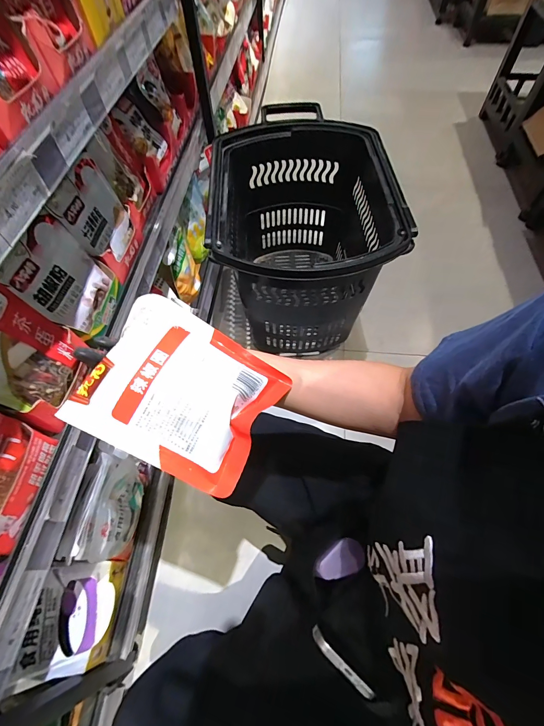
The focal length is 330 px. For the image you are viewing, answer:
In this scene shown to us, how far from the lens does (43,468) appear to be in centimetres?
41.3

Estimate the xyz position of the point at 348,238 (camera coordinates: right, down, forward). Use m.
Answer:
(0.231, -0.375, 0.986)

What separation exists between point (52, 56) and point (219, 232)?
29.9 cm

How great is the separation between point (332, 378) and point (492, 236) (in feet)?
3.822

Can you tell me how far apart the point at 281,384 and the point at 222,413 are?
0.072 meters

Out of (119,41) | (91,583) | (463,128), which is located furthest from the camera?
(463,128)

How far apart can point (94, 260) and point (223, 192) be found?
30.3 cm

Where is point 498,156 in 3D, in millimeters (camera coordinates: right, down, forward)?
(995, -903, 1434)

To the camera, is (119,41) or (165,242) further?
(165,242)

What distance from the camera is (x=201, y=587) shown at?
2.094ft

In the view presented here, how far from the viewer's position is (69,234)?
0.481m

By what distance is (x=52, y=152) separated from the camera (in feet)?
1.242

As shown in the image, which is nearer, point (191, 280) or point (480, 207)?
point (191, 280)

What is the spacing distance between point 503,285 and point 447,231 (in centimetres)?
29.4

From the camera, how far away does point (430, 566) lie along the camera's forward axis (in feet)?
0.664

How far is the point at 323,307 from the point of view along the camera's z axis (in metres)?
0.678

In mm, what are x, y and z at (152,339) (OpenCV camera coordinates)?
(-117, -23, 321)

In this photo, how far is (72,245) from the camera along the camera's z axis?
1.593 ft

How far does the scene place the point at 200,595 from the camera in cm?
63.1

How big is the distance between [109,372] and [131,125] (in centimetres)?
61.7

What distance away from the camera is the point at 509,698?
151 mm

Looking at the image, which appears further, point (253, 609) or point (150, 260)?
point (150, 260)

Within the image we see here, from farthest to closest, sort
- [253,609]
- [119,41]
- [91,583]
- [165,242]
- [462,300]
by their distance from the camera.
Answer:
[462,300]
[165,242]
[91,583]
[119,41]
[253,609]
